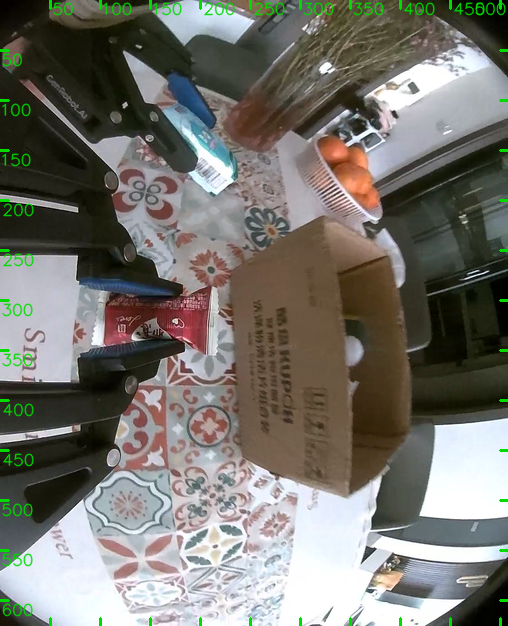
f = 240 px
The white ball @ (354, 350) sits 25.4 centimeters from the camera.
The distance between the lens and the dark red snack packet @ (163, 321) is 10.8 centimeters.
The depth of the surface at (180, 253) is 27.4 centimeters.
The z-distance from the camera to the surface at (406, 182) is 114.8 centimeters.
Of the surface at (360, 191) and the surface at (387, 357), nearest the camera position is the surface at (387, 357).
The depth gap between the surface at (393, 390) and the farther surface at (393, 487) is 18.1 centimeters.
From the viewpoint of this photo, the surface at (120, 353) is 7.3 centimeters away.
